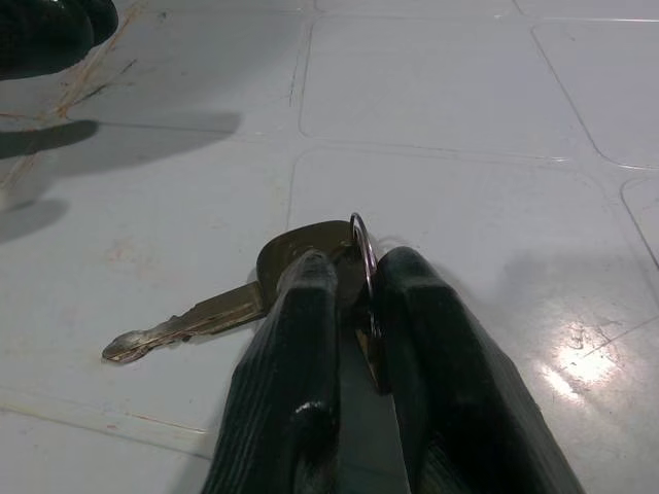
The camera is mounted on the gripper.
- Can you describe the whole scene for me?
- Two dark gripper fingers reach down to a worn metal key with a ring attached, resting on a glossy white surface. The surface is marked with thin lines and some brownish stains, and a bright light reflects off it on the right. Another dark, rounded object pokes in at the upper left and casts a shadow.
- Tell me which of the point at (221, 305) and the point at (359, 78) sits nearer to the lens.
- The point at (221, 305).
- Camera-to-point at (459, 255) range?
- Roughly 123 mm.
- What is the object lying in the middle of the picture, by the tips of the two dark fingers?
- A key on a metal ring.
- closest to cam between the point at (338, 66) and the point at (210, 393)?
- The point at (210, 393).
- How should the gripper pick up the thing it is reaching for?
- Close the fingertips gently around the wide head or the ring, then lift it straight up off the surface.
